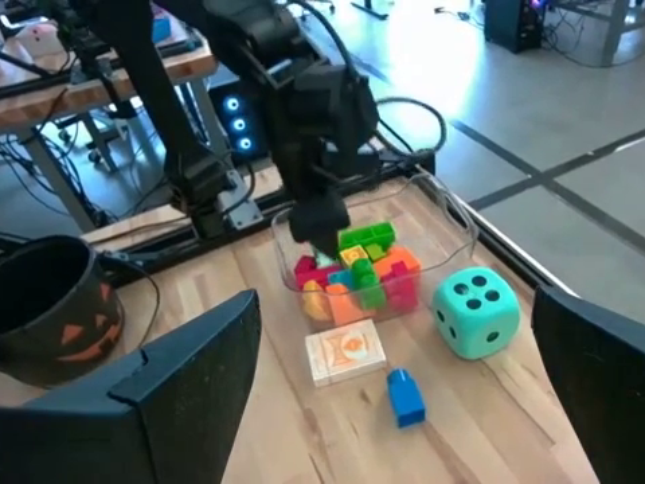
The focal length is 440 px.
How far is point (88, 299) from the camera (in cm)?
53.1
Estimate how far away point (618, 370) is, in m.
0.077
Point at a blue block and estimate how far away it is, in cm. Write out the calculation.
Position in the image: (405, 397)
Edges: (396, 368), (414, 424)
Span in the image = √((414 − 396)² + (424 − 368)²) = 59 px
Physical span ≈ 6.3 cm
Depth = focal length × physical span ÷ span in the image = 440 × 6.3 ÷ 59 = 47.0 cm
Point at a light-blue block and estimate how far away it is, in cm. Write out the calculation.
Position in the image: (477, 308)
Edges: (457, 273), (496, 352)
Span in the image = √((496 − 457)² + (352 − 273)²) = 88 px
Physical span ≈ 10.5 cm
Depth = focal length × physical span ÷ span in the image = 440 × 10.5 ÷ 88 = 52.5 cm
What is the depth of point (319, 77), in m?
0.394
